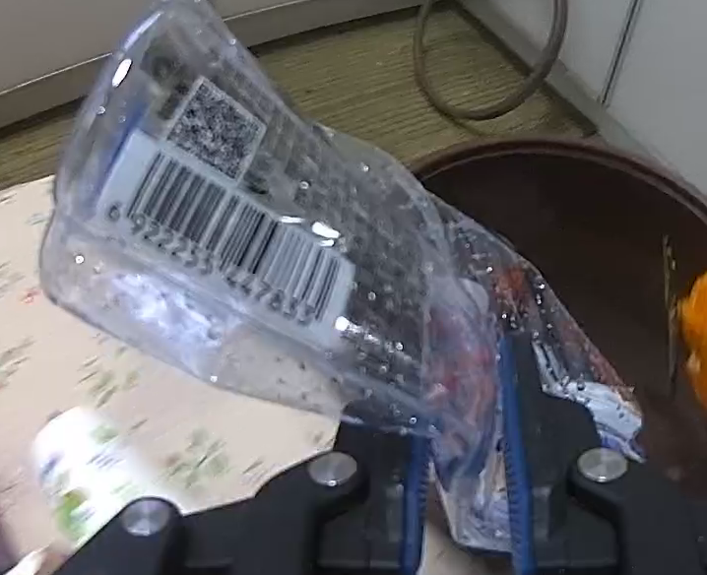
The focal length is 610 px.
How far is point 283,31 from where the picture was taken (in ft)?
2.849

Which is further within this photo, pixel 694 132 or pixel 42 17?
pixel 42 17

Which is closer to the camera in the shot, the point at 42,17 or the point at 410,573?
the point at 410,573

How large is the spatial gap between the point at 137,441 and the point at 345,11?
2.567 ft

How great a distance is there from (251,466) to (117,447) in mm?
71

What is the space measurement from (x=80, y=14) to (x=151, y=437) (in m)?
0.647

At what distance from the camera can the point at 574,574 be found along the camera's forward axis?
0.214ft

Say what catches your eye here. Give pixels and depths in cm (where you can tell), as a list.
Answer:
- white paper cup (83,468): 22.4 cm
- bin (590,212): 39.2 cm
- hoop (491,30)
- crushed clear plastic bottle (255,222)

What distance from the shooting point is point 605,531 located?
69mm

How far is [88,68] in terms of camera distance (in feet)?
2.527

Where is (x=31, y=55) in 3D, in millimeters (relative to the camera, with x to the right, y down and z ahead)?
(-459, -293, 707)

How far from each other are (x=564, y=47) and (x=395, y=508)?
30.29 inches

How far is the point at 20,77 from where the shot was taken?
28.57 inches

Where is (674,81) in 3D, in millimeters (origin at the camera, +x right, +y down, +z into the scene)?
(344, -219, 560)

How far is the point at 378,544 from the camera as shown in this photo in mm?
72

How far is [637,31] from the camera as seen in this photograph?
0.582 metres

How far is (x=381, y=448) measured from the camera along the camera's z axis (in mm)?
86

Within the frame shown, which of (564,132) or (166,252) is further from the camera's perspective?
(564,132)
